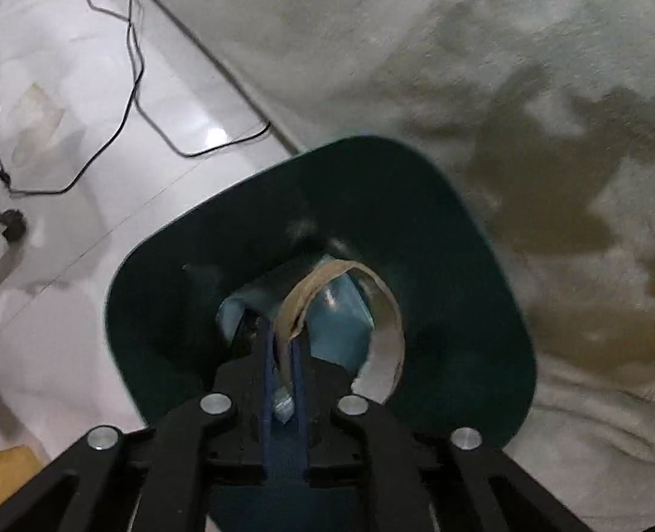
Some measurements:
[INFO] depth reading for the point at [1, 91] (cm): 43
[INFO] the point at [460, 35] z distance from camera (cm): 15
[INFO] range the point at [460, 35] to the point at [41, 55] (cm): 73
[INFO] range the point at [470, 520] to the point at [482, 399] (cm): 22
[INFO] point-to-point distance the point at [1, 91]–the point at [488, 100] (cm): 78
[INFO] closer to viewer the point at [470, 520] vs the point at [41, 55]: point at [470, 520]
